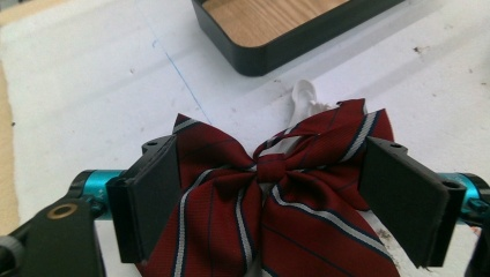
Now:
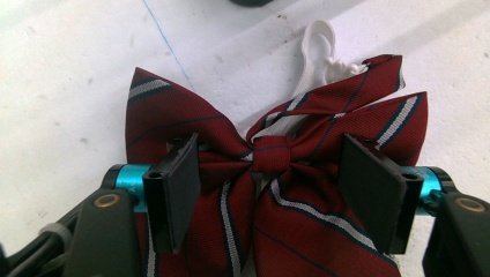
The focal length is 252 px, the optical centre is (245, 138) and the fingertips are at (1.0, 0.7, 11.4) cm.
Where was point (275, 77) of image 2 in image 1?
[275, 119]
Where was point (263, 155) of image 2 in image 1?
[264, 166]
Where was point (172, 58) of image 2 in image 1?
[200, 111]
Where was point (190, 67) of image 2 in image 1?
[213, 117]
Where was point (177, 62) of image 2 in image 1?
[203, 114]
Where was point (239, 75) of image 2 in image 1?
[248, 120]
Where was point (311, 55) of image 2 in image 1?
[300, 103]
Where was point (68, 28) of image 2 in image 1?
[131, 97]
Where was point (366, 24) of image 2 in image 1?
[339, 81]
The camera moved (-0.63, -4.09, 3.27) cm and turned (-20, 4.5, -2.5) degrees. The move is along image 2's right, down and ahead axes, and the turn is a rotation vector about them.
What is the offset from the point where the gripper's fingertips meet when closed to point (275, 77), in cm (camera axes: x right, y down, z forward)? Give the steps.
Same point in image 1: (275, 119)
Lens distortion: small
With the camera's turn undone = (275, 119) rotated by (20, -4.5, 2.5) degrees = (260, 26)
Parallax in y = 26 - 77 = -51 px
Pixels from centre = 26 - 138 = -112 px
Depth = (focal length × move down - pixels from centre × move ahead) / parallax = (252 × (-4.09) - (-112) × 3.27) / (-51) = (-1030.68 - (-366.24)) / (-51) = -664.44 / (-51) = 13.0 cm
Right of the camera = (x - centre x) × depth / focal length = (275 - 245) × 13.0 / 252 = 1.5 cm
Down from the camera = (y - centre y) × depth / focal length = (77 - 138) × 13.0 / 252 = -3.1 cm
Offset = (right, down, depth) - fingertips = (1.5, -3.1, 13.0) - (1.0, 0.7, 11.4) = (0.5, -3.8, 1.6) cm
Is that point where the fingertips would close? no
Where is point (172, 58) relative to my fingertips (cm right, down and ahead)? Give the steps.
Same point in image 1: (200, 111)
Lens distortion: small
With the camera's turn undone = (200, 111) rotated by (20, -4.5, 2.5) degrees = (176, 10)
Parallax in y = 10 - 58 = -48 px
Pixels from centre = 10 - 138 = -128 px
Depth = (focal length × move down - pixels from centre × move ahead) / parallax = (252 × (-4.09) - (-128) × 3.27) / (-48) = (-1030.68 - (-418.56)) / (-48) = -612.12 / (-48) = 12.8 cm
Right of the camera = (x - centre x) × depth / focal length = (172 - 245) × 12.8 / 252 = -3.7 cm
Down from the camera = (y - centre y) × depth / focal length = (58 - 138) × 12.8 / 252 = -4.1 cm
Offset = (right, down, depth) - fingertips = (-3.7, -4.1, 12.8) - (1.0, 0.7, 11.4) = (-4.7, -4.8, 1.4) cm
Is that point where the fingertips would close? no
